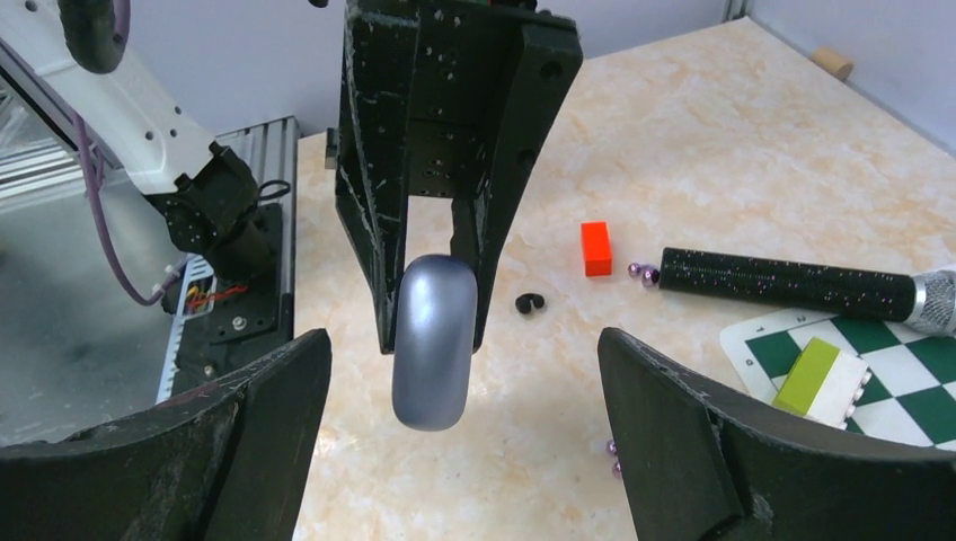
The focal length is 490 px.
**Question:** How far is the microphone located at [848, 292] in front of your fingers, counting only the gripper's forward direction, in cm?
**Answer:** The microphone located at [848, 292] is 15.5 centimeters ahead.

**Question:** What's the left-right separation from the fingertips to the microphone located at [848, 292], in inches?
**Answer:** Roughly 11.8 inches right.

